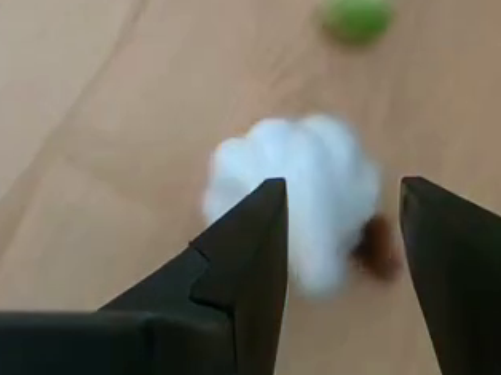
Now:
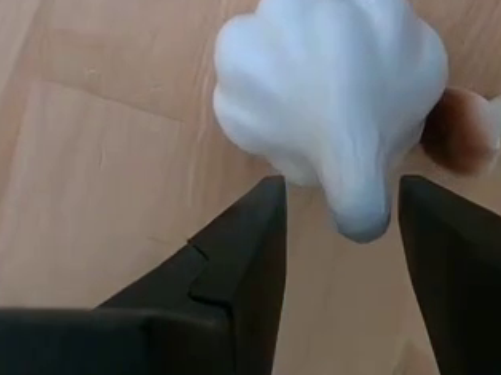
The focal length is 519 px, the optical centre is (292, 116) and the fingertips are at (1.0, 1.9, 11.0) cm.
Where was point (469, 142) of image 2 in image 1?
[390, 255]
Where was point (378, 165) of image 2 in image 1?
[332, 253]
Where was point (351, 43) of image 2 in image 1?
[317, 166]
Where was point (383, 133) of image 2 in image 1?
[334, 230]
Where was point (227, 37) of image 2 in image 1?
[221, 151]
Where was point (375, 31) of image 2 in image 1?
[334, 159]
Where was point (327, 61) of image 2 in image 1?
[298, 176]
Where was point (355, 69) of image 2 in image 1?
[318, 184]
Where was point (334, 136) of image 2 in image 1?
[299, 229]
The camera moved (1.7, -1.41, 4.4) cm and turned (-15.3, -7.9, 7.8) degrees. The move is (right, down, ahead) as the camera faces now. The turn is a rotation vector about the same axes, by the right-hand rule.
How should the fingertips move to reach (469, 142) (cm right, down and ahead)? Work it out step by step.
Match in image 1: (390, 255)
Lens distortion: small
With the camera's turn undone = (390, 255) rotated by (15.3, 7.9, -7.8) degrees = (471, 96)
Shift in y = 96 - 142 = -46 px
Pixels from centre = 96 - 116 = -20 px
Depth = (focal length * move down - pixels from centre * move ahead) / shift = (519 * (-1.41) - (-20) * 4.4) / (-46) = (-731.79 - (-88)) / (-46) = -643.79 / (-46) = 14.0 cm
Right of the camera = (x - centre x) * depth / focal length = (469 - 292) * 14.0 / 519 = 4.8 cm
Down from the camera = (y - centre y) * depth / focal length = (142 - 116) * 14.0 / 519 = 0.7 cm
Offset = (right, down, depth) - fingertips = (4.8, 0.7, 14.0) - (1.0, 1.9, 11.0) = (3.8, -1.2, 3.0) cm
Would the fingertips close on that exact spot? no
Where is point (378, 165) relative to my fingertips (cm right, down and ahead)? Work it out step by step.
Match in image 1: (332, 253)
Lens distortion: small
With the camera's turn undone = (332, 253) rotated by (15.3, 7.9, -7.8) degrees = (412, 102)
Shift in y = 102 - 165 = -63 px
Pixels from centre = 102 - 116 = -14 px
Depth = (focal length * move down - pixels from centre * move ahead) / shift = (519 * (-1.41) - (-14) * 4.4) / (-63) = (-731.79 - (-61.6)) / (-63) = -670.19 / (-63) = 10.6 cm
Right of the camera = (x - centre x) * depth / focal length = (378 - 292) * 10.6 / 519 = 1.8 cm
Down from the camera = (y - centre y) * depth / focal length = (165 - 116) * 10.6 / 519 = 1.0 cm
Offset = (right, down, depth) - fingertips = (1.8, 1.0, 10.6) - (1.0, 1.9, 11.0) = (0.8, -0.9, -0.4) cm
Would the fingertips close on that exact spot? yes
